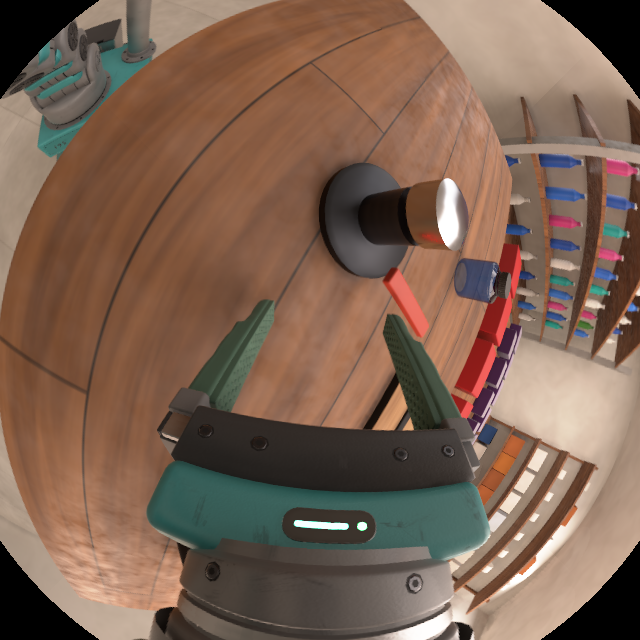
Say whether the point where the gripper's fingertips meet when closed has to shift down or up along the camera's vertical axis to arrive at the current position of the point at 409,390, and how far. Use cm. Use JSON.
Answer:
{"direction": "down", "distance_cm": 3.6}

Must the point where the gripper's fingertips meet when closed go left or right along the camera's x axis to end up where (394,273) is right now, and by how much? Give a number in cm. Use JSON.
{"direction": "right", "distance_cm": 4.9}

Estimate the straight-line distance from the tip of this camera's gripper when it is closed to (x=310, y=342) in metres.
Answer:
0.059

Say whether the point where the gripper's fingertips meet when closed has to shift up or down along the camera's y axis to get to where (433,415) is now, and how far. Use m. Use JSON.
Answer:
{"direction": "down", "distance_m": 0.039}

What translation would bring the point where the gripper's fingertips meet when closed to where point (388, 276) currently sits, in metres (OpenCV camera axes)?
(0.044, -0.031, 0.000)

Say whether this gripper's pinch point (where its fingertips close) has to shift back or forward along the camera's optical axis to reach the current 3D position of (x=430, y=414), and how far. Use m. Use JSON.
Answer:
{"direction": "back", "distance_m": 0.088}

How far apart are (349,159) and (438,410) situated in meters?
0.224

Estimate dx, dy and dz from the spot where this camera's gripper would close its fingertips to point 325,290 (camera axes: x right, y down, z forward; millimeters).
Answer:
(-2, -25, 46)

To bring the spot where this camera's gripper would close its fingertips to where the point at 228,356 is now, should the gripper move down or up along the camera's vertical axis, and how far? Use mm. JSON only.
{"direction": "down", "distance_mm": 18}

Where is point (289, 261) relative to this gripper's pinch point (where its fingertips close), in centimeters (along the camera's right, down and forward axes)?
(-3.2, -4.6, 2.0)

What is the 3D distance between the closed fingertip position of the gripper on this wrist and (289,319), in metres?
0.048

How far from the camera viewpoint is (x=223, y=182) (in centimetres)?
14.3

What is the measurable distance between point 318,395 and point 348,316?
3.53 inches

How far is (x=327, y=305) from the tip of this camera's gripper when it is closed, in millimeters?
53

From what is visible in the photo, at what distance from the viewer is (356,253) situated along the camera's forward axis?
20.7 cm

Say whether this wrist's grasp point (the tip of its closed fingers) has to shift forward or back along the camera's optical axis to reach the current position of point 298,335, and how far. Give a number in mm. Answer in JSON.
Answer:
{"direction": "forward", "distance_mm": 42}

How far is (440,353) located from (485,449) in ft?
11.379

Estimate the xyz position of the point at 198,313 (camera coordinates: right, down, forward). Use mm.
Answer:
(-91, -5, 159)

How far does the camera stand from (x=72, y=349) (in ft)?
0.343

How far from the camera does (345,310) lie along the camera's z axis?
0.233 metres
